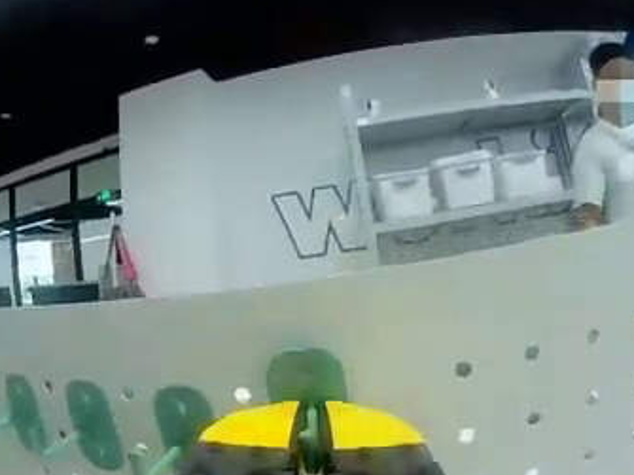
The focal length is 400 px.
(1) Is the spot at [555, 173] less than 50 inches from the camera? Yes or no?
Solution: no
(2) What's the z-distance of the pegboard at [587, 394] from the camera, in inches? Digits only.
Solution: 4.6
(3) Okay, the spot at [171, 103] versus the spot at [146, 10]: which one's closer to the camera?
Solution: spot at [146, 10]
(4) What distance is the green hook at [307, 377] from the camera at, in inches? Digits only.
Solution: 5.0
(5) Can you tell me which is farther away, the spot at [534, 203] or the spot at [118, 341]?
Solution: spot at [534, 203]
